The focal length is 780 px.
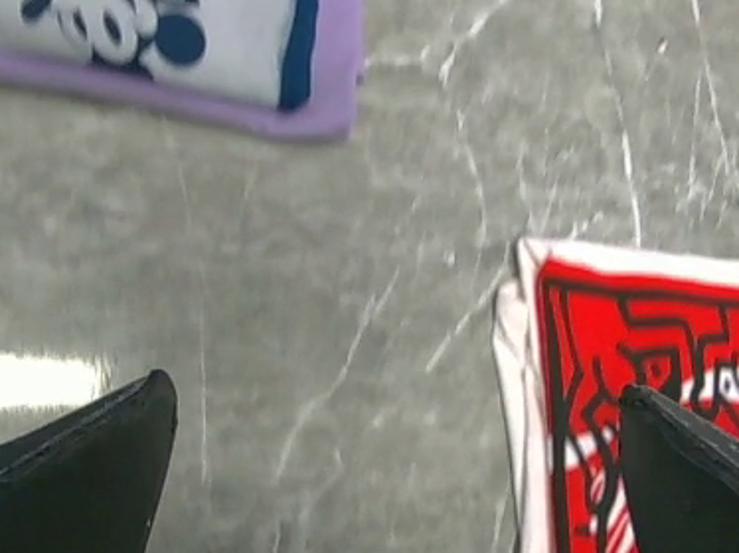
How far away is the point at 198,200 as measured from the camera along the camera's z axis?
39.5 cm

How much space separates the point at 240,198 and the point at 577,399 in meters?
0.21

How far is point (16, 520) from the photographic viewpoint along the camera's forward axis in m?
0.10

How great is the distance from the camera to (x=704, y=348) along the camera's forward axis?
47.9cm

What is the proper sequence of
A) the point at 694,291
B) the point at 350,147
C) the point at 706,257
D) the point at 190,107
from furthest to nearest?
1. the point at 706,257
2. the point at 694,291
3. the point at 350,147
4. the point at 190,107

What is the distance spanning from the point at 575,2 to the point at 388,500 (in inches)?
14.02

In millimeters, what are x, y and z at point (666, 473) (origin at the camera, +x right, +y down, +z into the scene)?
(46, 30, 115)

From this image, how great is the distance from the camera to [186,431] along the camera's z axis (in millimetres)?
369

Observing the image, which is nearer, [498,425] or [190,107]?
[190,107]

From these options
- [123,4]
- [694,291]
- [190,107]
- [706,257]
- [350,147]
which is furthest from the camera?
[706,257]

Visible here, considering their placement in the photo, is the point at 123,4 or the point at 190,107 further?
the point at 190,107

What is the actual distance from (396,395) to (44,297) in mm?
179

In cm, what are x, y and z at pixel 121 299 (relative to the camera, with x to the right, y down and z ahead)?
(-11.5, 1.1, 37.0)

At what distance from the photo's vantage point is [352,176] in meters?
0.43

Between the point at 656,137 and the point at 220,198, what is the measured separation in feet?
1.03

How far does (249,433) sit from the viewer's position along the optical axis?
381 mm

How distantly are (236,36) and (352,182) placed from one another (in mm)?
97

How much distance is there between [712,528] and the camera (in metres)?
0.10

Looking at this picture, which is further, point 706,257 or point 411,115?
point 706,257

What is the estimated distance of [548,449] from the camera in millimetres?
416

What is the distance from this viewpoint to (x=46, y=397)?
13.74 inches

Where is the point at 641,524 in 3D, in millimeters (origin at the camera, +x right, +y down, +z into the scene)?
(47, 43, 129)

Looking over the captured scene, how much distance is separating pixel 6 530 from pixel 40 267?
28.8cm
